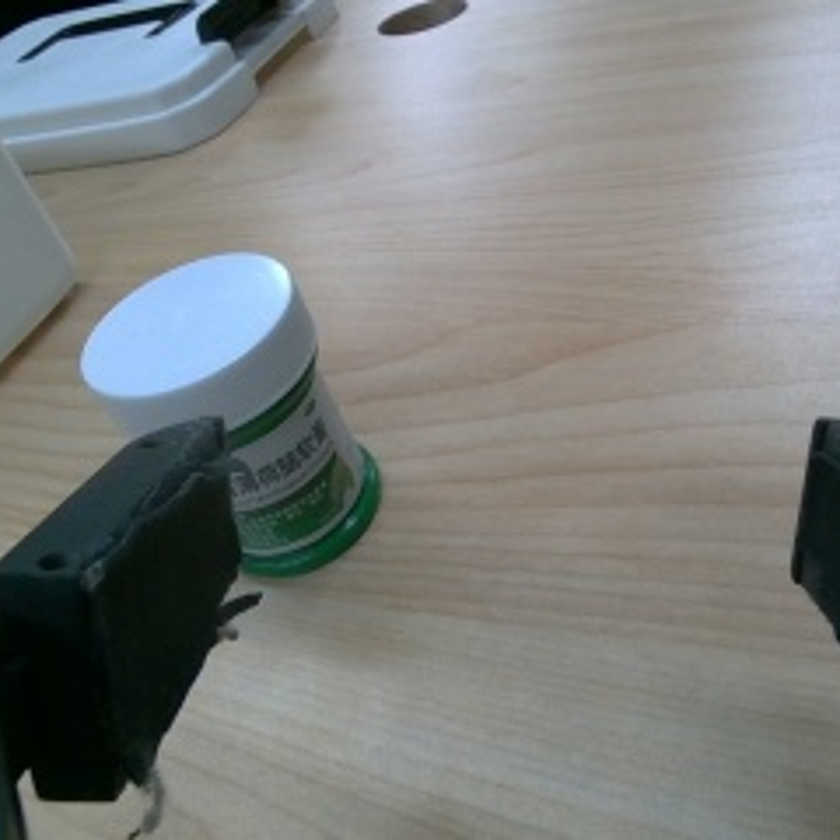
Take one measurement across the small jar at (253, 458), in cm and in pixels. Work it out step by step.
Real size ≈ 6.3 cm
Opposite edges: (162, 276), (307, 567)
Size in pixels = √((307 − 162)² + (567 − 276)²) = 325 px
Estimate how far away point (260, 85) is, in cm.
39.1
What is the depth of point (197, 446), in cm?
8.7
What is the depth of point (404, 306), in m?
0.216
